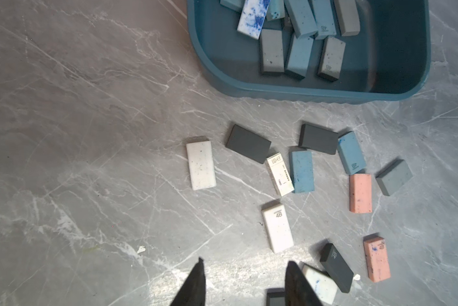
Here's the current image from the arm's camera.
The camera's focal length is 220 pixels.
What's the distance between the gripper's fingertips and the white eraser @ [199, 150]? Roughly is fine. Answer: About 14 centimetres.
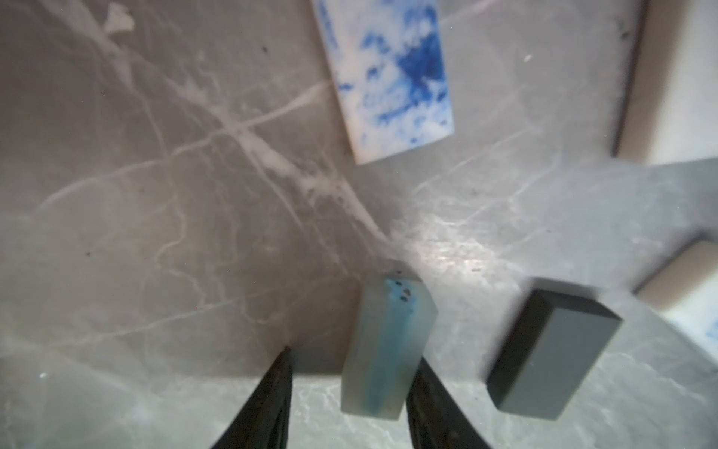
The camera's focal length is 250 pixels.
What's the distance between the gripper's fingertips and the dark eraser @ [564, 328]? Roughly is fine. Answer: About 7 centimetres.
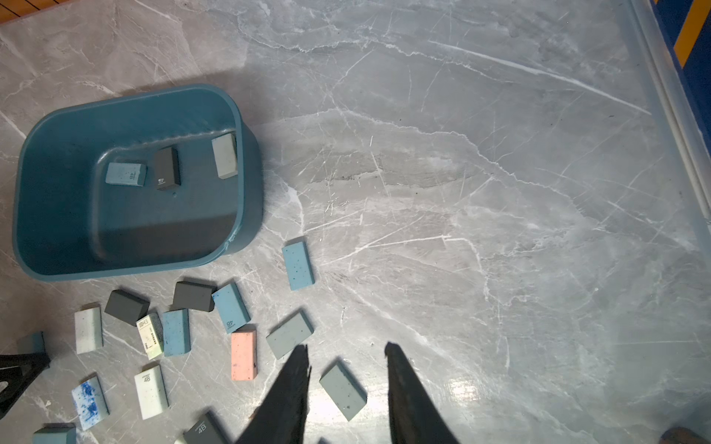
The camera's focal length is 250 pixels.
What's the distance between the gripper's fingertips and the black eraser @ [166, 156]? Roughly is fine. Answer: About 32 centimetres.
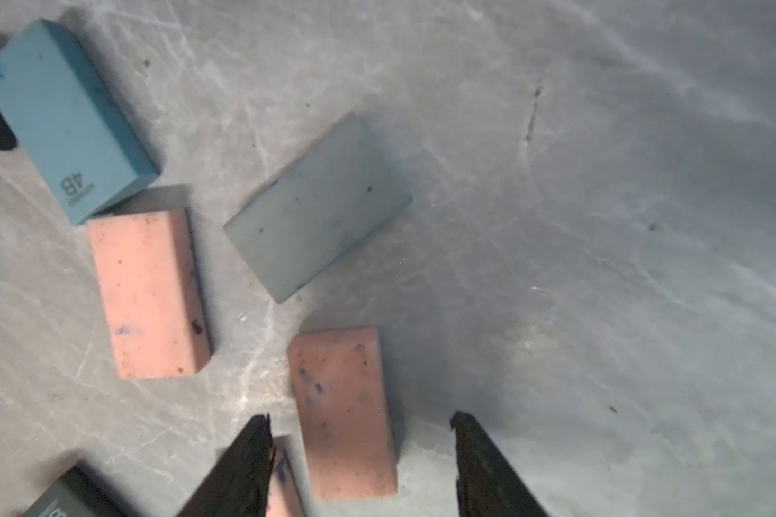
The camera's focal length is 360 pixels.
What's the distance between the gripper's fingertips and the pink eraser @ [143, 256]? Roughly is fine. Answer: About 7 centimetres.
